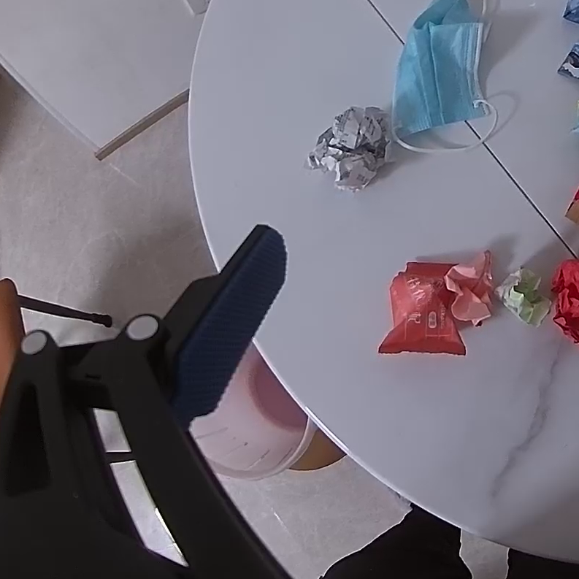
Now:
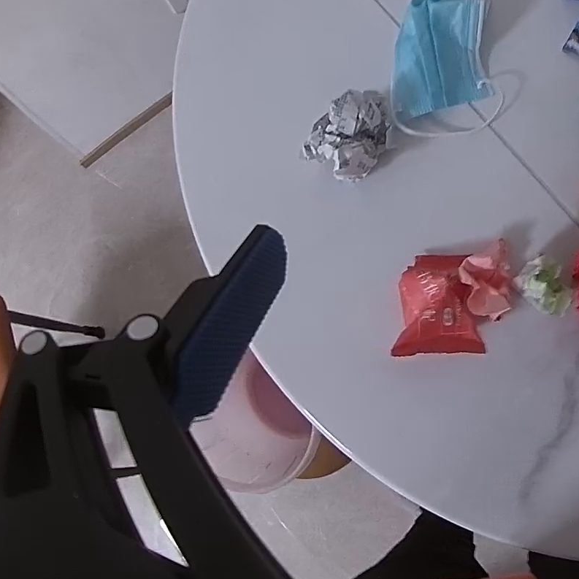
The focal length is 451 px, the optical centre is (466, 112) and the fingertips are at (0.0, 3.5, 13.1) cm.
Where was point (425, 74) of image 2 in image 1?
[424, 94]
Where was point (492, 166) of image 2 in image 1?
[483, 182]
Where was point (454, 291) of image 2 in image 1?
[439, 297]
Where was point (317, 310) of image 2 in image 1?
[315, 309]
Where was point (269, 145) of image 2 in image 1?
[277, 152]
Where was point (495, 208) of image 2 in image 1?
[483, 221]
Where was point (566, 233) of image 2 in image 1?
[549, 248]
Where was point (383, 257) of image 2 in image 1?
[377, 261]
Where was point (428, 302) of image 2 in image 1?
[415, 305]
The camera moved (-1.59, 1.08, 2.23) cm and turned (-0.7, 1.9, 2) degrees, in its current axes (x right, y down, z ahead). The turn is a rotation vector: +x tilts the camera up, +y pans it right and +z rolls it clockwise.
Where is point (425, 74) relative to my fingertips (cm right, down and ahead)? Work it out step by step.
Same point in image 1: (424, 94)
Lens distortion: small
With the camera's turn undone = (424, 94) rotated by (0.7, -1.9, -2) degrees = (408, 90)
Disparity in x = 408 − 425 = -17 px
Pixels from centre = 408 − 466 = -58 px
Depth = (focal length × move right − pixels from centre × move ahead) / disparity = (451 × (-1.59) − (-58) × 2.23) / (-17) = (-717.09 − (-129.34)) / (-17) = -587.75 / (-17) = 34.6 cm
Right of the camera = (x − centre x) × depth / focal length = (425 − 466) × 34.6 / 451 = -3.1 cm
Down from the camera = (y − centre y) × depth / focal length = (74 − 112) × 34.6 / 451 = -2.9 cm
From the fingertips = (right, down, depth) − fingertips = (-3.1, -2.9, 34.6) − (0.0, 3.5, 13.1) = (-3.1, -6.4, 21.5) cm
If I closed now, would that point be between the fingertips? no
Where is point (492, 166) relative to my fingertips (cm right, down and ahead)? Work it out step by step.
Same point in image 1: (483, 182)
Lens distortion: small
With the camera's turn undone = (483, 182) rotated by (0.7, -1.9, -2) degrees = (470, 176)
Disparity in x = 470 − 492 = -22 px
Pixels from centre = 470 − 466 = 4 px
Depth = (focal length × move right − pixels from centre × move ahead) / disparity = (451 × (-1.59) − 4 × 2.23) / (-22) = (-717.09 − 8.92) / (-22) = -726.01 / (-22) = 33.0 cm
Right of the camera = (x − centre x) × depth / focal length = (492 − 466) × 33.0 / 451 = 1.9 cm
Down from the camera = (y − centre y) × depth / focal length = (166 − 112) × 33.0 / 451 = 4.0 cm
From the fingertips = (right, down, depth) − fingertips = (1.9, 4.0, 33.0) − (0.0, 3.5, 13.1) = (1.9, 0.5, 19.9) cm
If I closed now, would that point be between the fingertips? no
